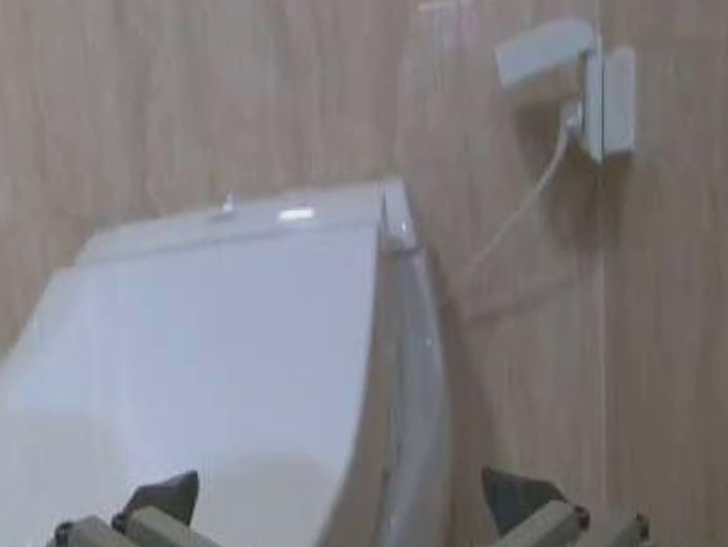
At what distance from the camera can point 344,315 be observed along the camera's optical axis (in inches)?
21.01

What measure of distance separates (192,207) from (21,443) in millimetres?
525

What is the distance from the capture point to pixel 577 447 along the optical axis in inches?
36.62

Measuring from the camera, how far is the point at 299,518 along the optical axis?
0.380m

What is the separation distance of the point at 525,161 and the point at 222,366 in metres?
0.573

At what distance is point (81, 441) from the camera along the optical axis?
0.471 meters

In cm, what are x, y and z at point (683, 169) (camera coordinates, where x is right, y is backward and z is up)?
(31.8, -62.7, 7.8)

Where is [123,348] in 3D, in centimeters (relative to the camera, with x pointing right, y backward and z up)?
(-23.1, -55.1, -5.3)

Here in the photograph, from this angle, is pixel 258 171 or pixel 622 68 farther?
pixel 258 171

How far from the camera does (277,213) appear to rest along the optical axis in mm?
699

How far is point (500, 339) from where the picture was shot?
0.940 m

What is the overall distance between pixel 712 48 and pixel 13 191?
3.324 feet

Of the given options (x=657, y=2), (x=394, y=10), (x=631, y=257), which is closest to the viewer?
(x=657, y=2)

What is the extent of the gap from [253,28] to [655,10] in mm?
552

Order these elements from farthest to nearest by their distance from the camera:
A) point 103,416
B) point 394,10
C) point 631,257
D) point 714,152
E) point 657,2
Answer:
point 394,10, point 631,257, point 657,2, point 714,152, point 103,416

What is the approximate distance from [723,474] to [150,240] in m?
0.624

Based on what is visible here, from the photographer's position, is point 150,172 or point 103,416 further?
point 150,172

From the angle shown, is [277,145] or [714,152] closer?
[714,152]

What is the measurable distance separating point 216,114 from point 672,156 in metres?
0.640

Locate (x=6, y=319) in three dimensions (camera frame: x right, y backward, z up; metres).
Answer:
(-0.642, -1.015, -0.060)

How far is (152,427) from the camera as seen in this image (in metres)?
0.471

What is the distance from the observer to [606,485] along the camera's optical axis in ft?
3.065

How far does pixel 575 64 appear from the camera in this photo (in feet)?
2.552
